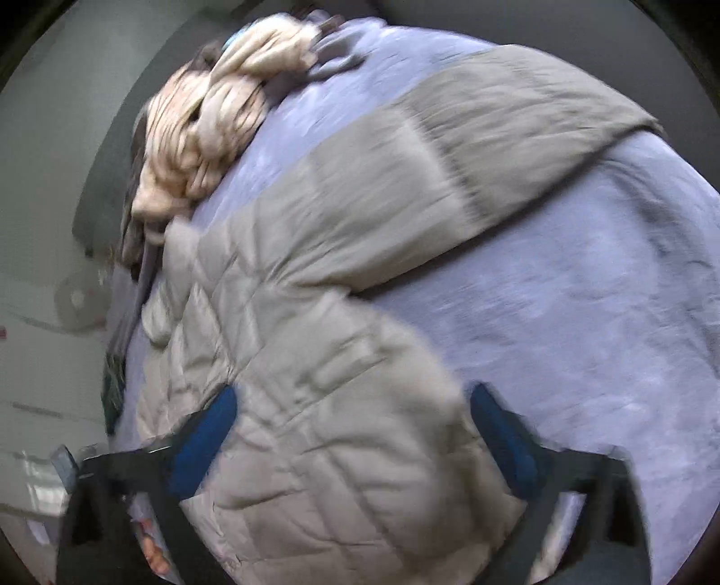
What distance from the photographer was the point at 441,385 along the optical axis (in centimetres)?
13.8

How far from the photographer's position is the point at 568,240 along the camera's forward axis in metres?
0.13

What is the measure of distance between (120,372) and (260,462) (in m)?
0.91

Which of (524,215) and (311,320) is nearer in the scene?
(524,215)

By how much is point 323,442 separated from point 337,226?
0.16 metres

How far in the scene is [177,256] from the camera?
341 millimetres

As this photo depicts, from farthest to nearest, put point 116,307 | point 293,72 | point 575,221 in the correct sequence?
point 116,307, point 293,72, point 575,221

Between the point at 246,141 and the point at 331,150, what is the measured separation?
0.31 meters

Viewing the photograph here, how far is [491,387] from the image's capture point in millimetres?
140

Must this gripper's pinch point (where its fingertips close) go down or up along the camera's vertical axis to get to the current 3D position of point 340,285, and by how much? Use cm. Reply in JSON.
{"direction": "up", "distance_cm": 5.2}

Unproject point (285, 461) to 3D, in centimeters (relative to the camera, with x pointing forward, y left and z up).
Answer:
(18.8, 5.1, -12.0)

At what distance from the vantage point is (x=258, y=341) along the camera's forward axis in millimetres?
237

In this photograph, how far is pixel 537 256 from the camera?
0.14 meters

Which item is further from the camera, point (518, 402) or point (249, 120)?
point (249, 120)

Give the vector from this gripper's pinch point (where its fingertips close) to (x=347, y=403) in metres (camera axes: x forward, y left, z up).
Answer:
(0.032, 0.004, -0.021)

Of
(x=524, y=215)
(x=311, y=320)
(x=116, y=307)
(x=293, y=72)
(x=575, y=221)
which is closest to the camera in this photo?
(x=575, y=221)

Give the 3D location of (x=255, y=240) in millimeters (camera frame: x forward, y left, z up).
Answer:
(273, 100, 70)

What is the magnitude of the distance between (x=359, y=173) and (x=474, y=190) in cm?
9.5

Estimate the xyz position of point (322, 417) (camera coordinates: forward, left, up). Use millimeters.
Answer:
(168, 19, -71)

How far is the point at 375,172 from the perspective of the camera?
7.83 inches

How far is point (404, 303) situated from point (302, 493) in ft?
0.50

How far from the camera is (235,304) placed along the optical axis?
277 mm

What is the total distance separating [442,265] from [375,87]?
0.25 metres

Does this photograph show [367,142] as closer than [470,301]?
No

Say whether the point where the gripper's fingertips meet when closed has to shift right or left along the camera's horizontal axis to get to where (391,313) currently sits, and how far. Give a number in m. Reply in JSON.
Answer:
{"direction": "right", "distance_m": 0.027}

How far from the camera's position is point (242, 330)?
260mm

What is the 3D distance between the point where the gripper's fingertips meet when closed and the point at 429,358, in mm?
51
